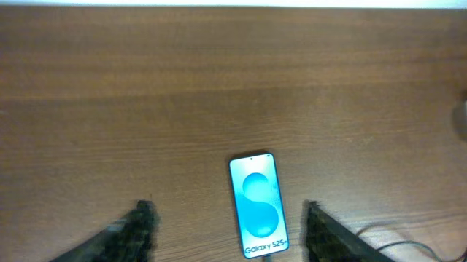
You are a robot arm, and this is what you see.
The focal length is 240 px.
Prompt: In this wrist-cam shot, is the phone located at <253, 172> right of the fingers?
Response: yes

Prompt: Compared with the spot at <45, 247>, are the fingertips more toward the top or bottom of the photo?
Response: top

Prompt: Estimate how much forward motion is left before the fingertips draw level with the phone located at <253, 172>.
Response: 24.3 centimetres

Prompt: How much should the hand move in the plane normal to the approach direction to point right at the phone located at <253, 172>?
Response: 3.1 centimetres right, 15.4 centimetres down

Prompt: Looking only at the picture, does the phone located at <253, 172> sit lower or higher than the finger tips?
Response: higher

